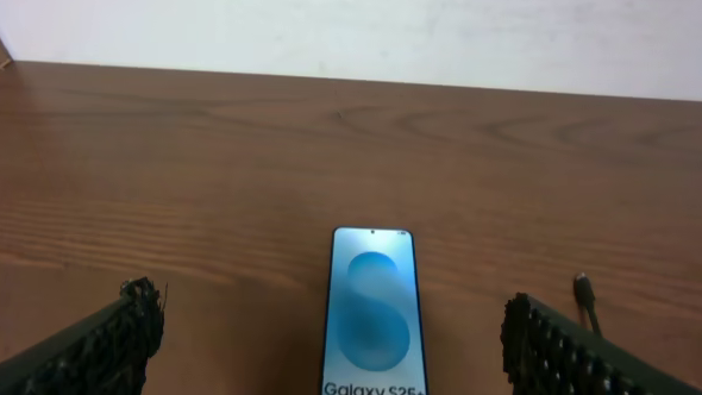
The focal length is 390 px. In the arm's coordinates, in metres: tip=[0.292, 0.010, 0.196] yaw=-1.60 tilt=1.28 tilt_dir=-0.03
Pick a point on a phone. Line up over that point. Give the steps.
Phone: at (373, 365)
Where the gripper would land: below the picture
Gap right in the picture ~ 0.035 m
Gap up in the picture ~ 0.066 m
Picture right, in the arm's axes = (cos(yaw), sin(yaw)) = (cos(-1.60), sin(-1.60)) = (-0.029, -1.000)
Picture up, in the arm's axes = (-sin(yaw), cos(yaw)) = (1.000, -0.029)
Move = gap right * picture right + gap up * picture up = 0.035 * (-0.029, -1.000) + 0.066 * (1.000, -0.029) = (0.065, -0.037) m
Target = tip + move = (0.292, 0.010) + (0.065, -0.037) = (0.357, -0.027) m
Length of the move = sqrt(0.065**2 + (-0.037)**2) = 0.075 m
Lined up before moving (within 0.02 m)? 0.075 >= 0.02, so no
